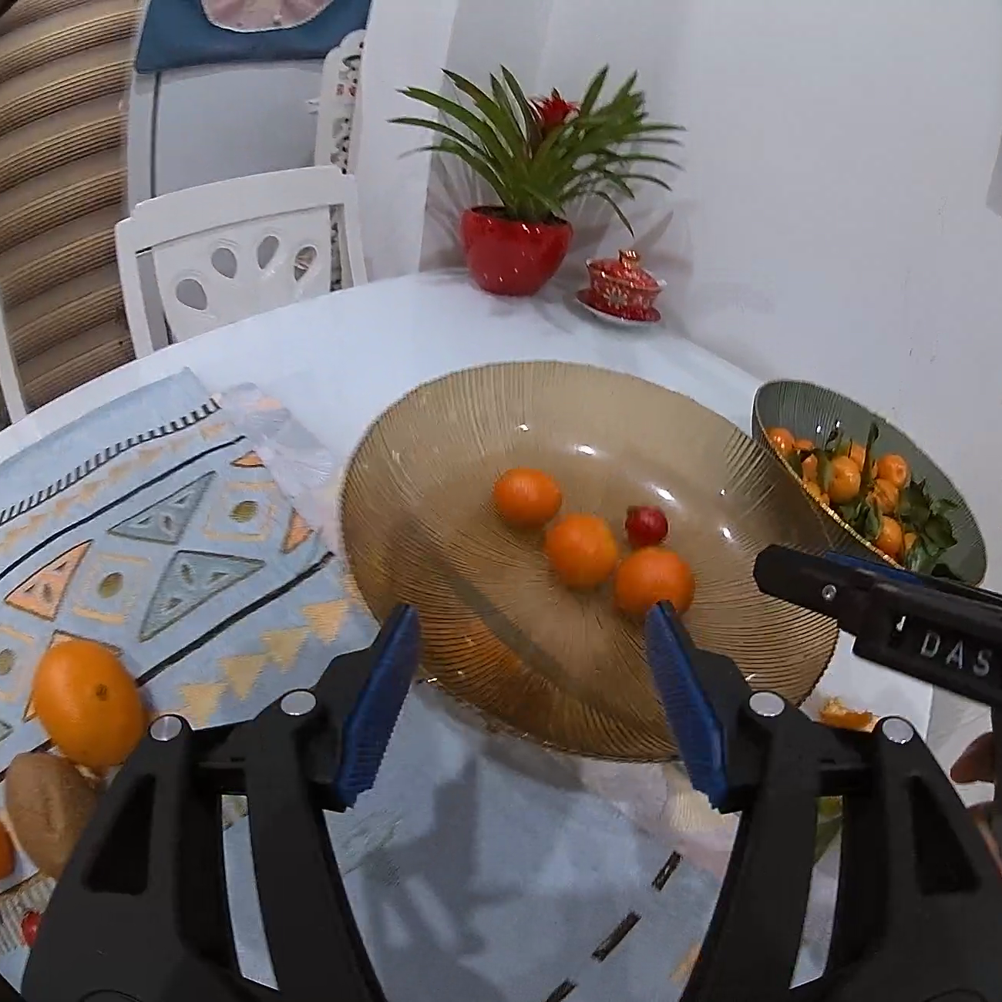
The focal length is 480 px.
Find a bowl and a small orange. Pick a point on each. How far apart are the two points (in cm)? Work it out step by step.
Bowl: pixel (549, 659), depth ~ 23.8 cm
Small orange: pixel (655, 576), depth ~ 23.7 cm
Difference across the image ~ 7.0 cm
Depth difference = 23.8 - 23.7 = 0.1 cm
Total distance = sqrt(difference across the image**2 + depth difference**2) = sqrt(7.0**2 + 0.1**2) = 7.0 cm
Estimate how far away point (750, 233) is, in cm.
50.3
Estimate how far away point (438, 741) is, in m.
0.184
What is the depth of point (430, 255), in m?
0.654
